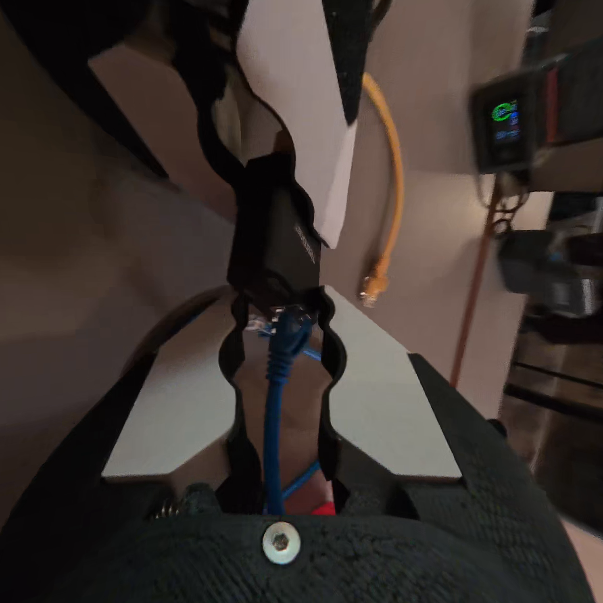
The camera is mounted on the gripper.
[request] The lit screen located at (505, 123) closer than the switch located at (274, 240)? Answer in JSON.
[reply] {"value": false}
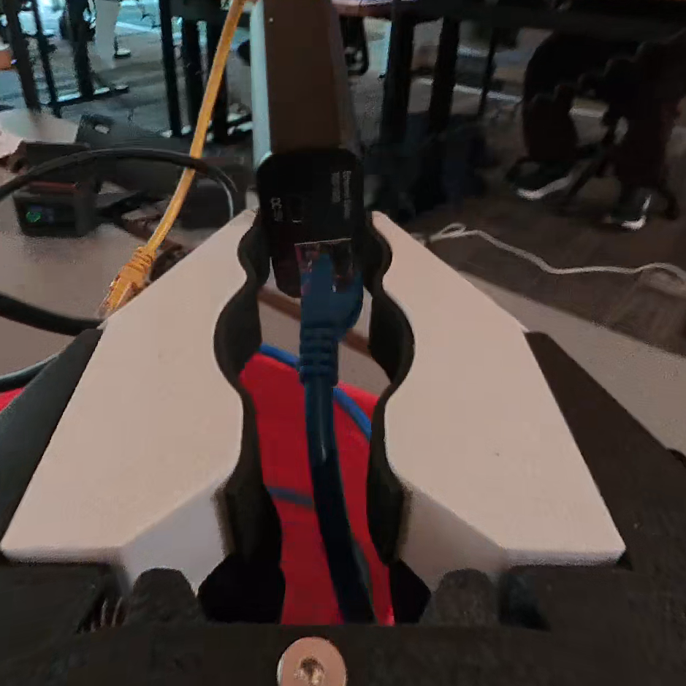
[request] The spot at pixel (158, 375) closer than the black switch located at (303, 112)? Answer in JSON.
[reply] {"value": true}
